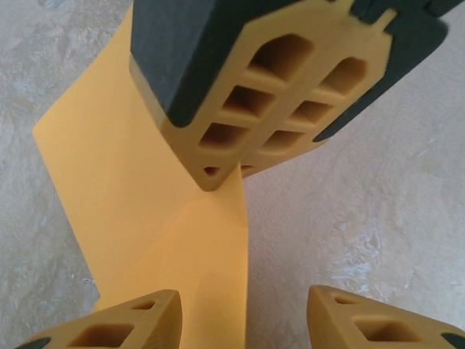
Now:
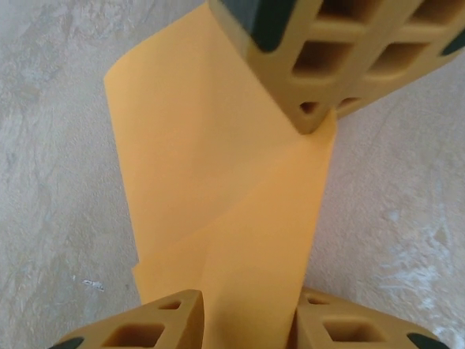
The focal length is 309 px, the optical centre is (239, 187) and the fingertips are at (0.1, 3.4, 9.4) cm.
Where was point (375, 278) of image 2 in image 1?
[329, 271]
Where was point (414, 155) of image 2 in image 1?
[357, 182]
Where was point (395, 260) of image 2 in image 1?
[343, 258]
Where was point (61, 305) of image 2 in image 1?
[60, 301]
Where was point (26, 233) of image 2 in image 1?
[20, 236]
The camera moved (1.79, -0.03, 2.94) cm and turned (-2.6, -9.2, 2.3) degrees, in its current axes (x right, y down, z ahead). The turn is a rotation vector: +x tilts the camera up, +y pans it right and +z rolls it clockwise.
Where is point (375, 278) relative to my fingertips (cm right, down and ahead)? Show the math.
Same point in image 1: (329, 271)
Lens distortion: small
Without the rotation = (329, 271) rotated by (2.6, 9.2, -2.3) degrees = (388, 256)
Disparity in y = 256 - 278 = -22 px
Pixels from centre = 256 - 187 = 69 px
Depth = (focal length × move down - pixels from centre × move ahead) / disparity = (309 × (-0.03) - 69 × 2.94) / (-22) = (-9.27 - 202.86) / (-22) = -212.13 / (-22) = 9.6 cm
Right of the camera = (x - centre x) × depth / focal length = (375 - 239) × 9.6 / 309 = 4.2 cm
Down from the camera = (y - centre y) × depth / focal length = (278 - 187) × 9.6 / 309 = 2.8 cm
From the fingertips = (right, down, depth) - fingertips = (4.2, 2.8, 9.6) - (0.1, 3.4, 9.4) = (4.1, -0.6, 0.2) cm
Is that point where the fingertips would close? maybe
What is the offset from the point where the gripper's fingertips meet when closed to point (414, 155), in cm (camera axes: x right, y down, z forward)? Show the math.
Same point in image 1: (357, 182)
Lens distortion: small
Without the rotation = (357, 182) rotated by (2.6, 9.2, -2.3) degrees = (418, 161)
Disparity in y = 161 - 155 = 6 px, too small to triangulate
Depth ≈ 10.0 cm
Right of the camera = (x - centre x) × depth / focal length = (414 - 239) × 10.0 / 309 = 5.7 cm
Down from the camera = (y - centre y) × depth / focal length = (155 - 187) × 10.0 / 309 = -1.0 cm
From the fingertips = (right, down, depth) - fingertips = (5.7, -1.0, 10.0) - (0.1, 3.4, 9.4) = (5.6, -4.4, 0.6) cm
Is that point where the fingertips would close? no
